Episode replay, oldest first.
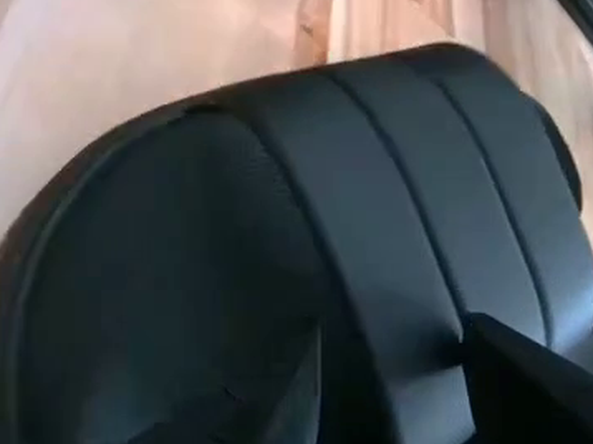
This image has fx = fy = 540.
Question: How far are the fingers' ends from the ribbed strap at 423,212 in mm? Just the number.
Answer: 25

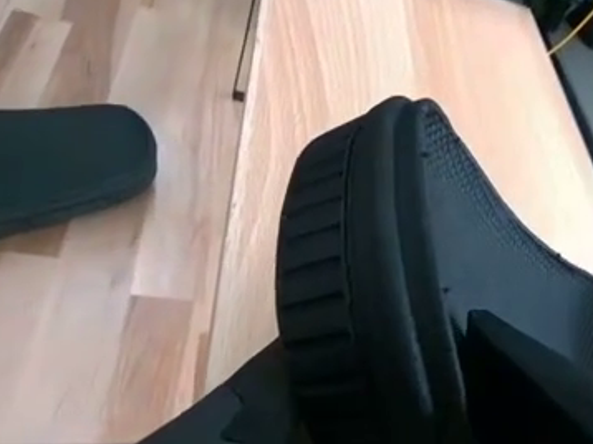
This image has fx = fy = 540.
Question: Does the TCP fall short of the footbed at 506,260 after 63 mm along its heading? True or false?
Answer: False.

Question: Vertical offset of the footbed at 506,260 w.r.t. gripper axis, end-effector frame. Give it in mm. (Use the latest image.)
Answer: up: 4

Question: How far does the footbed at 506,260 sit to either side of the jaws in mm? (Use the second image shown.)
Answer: right: 28

